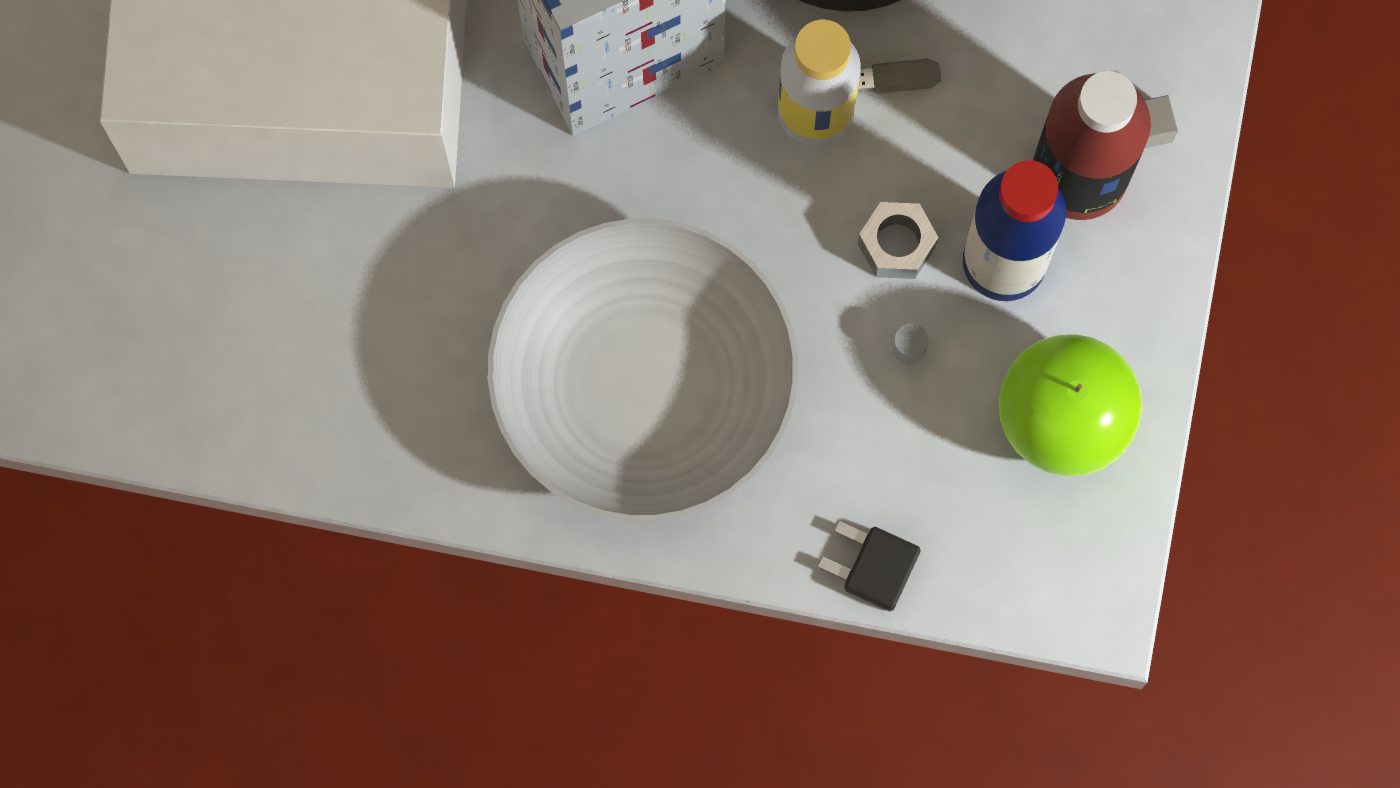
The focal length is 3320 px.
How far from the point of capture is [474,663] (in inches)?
106.57

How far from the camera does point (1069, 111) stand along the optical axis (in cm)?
178.0

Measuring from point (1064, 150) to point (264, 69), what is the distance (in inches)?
17.14

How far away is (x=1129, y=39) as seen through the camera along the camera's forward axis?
1908 millimetres

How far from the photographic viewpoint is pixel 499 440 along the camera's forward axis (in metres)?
1.854

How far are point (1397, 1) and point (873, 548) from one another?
1203mm

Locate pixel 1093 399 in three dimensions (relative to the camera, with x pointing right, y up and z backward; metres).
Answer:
(0.212, -0.003, -1.787)

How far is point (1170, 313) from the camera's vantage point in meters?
1.871

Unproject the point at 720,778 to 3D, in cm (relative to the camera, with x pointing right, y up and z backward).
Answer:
(1.7, -31.1, -268.6)

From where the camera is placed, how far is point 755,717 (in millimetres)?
2697

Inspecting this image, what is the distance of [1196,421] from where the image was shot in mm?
2753

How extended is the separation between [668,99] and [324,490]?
298 millimetres

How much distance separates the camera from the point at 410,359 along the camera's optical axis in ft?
6.118

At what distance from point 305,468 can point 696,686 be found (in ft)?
2.957
